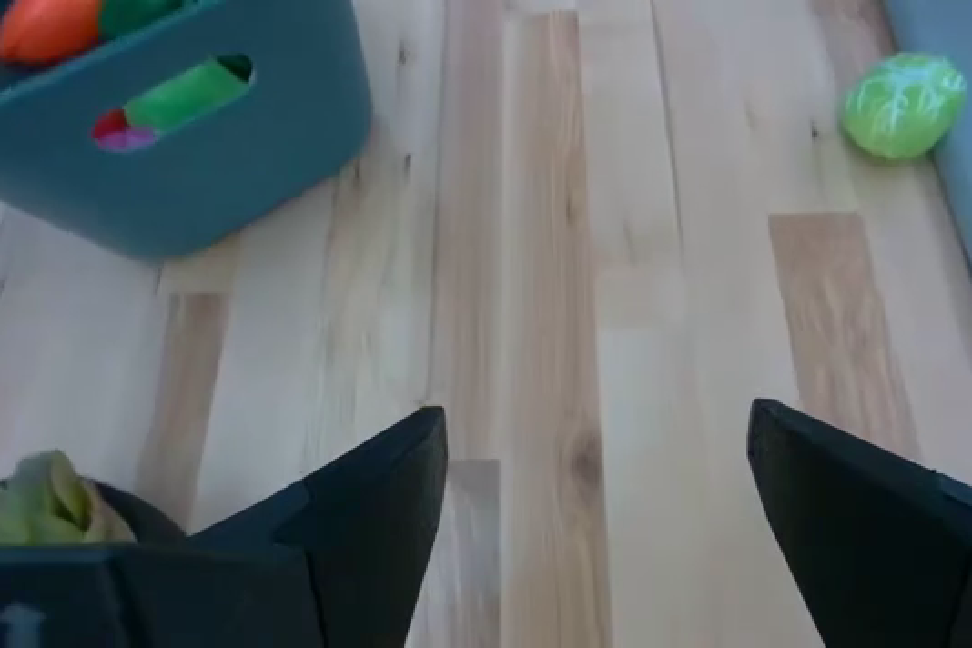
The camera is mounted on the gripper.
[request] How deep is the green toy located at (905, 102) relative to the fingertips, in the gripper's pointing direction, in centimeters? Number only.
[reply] 19.1
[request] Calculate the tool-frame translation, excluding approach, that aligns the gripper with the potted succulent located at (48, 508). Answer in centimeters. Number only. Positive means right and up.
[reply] [-15.7, -5.5]
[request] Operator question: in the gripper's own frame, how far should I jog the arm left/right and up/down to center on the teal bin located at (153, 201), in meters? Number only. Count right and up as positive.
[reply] [-0.174, 0.021]
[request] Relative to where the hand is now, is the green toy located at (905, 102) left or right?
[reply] right
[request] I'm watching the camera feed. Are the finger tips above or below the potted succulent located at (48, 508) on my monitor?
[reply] Above
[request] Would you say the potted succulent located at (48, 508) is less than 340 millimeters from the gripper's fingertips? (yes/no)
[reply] Yes
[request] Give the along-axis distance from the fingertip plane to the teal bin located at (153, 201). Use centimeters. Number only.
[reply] 15.3
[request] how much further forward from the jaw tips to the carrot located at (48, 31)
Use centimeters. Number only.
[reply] 25.9
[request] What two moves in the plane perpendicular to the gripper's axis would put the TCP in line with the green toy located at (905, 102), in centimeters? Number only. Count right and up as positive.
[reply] [15.6, 6.1]
